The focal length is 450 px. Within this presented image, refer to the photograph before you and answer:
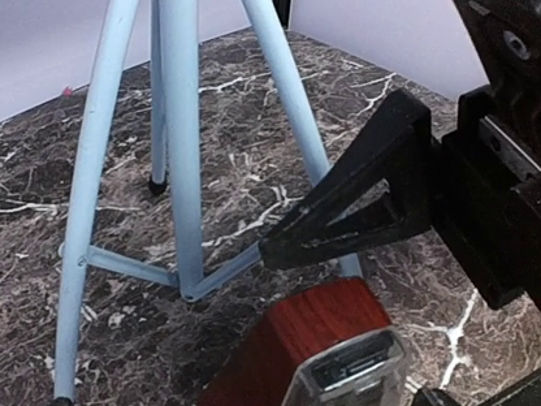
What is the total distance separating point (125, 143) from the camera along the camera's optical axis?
1.716 feet

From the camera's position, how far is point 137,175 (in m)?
0.482

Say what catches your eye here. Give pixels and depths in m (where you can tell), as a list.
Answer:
- tripod legs [167, 132]
- metronome [310, 392]: 0.124 m

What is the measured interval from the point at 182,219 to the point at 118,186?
0.699 feet

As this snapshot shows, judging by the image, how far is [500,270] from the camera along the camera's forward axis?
0.154 metres

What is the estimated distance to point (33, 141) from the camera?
0.513m

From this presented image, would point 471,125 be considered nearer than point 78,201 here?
Yes

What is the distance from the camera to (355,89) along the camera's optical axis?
678 mm

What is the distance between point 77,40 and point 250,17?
52.1 cm

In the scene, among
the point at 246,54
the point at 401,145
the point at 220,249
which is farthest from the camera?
the point at 246,54

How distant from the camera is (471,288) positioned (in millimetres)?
403

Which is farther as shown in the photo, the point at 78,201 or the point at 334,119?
the point at 334,119

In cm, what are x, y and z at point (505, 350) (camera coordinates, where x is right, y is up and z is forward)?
(21.3, -13.3, 35.1)

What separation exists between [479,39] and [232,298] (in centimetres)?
32.0

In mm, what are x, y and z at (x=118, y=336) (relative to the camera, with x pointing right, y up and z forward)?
(-121, -109, 336)

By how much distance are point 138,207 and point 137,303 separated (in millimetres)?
120

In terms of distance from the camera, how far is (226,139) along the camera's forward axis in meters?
0.544

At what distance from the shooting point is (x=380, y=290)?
15.57 inches
